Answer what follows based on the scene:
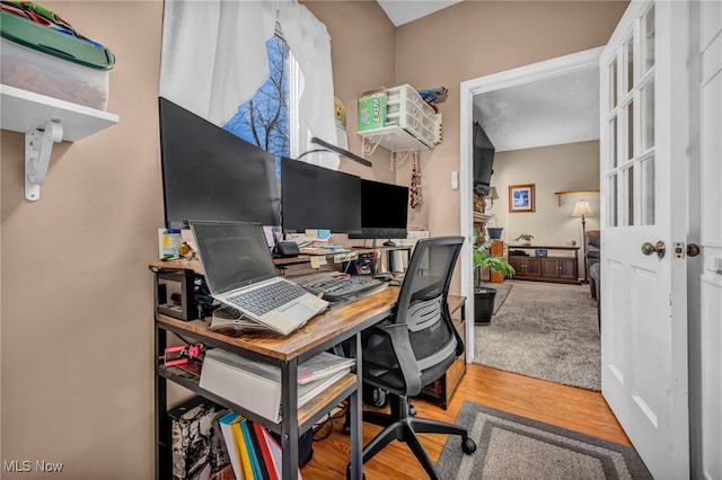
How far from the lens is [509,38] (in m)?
2.15

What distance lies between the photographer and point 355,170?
2119 millimetres

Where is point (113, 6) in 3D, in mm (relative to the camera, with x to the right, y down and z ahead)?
(-767, -725, 947)

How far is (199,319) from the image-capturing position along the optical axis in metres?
0.95

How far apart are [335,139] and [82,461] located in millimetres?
1654

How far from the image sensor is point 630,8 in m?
1.41

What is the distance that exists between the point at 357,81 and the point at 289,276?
1525 millimetres

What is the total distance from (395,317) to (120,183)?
1010 mm

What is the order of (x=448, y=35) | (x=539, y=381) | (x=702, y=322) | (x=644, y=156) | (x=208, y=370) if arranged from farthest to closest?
(x=448, y=35), (x=539, y=381), (x=644, y=156), (x=702, y=322), (x=208, y=370)

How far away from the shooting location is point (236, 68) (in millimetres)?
1266

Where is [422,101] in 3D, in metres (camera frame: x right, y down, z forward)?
(0.44, -0.99, 2.20)

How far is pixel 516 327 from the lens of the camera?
9.91 feet

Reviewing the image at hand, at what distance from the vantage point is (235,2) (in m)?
1.28

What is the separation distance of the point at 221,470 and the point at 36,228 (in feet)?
3.19

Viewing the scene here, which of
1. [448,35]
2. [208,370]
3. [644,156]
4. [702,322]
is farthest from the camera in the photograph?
[448,35]

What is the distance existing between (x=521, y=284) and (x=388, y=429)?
16.6ft

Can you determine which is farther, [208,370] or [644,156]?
[644,156]

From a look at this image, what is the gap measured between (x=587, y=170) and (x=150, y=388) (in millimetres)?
6891

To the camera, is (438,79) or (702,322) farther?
(438,79)

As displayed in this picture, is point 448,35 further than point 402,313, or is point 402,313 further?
point 448,35

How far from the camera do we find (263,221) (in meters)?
1.23

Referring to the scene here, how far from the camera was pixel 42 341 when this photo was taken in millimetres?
825

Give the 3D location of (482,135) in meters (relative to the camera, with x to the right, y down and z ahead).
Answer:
(1.62, -1.40, 4.10)
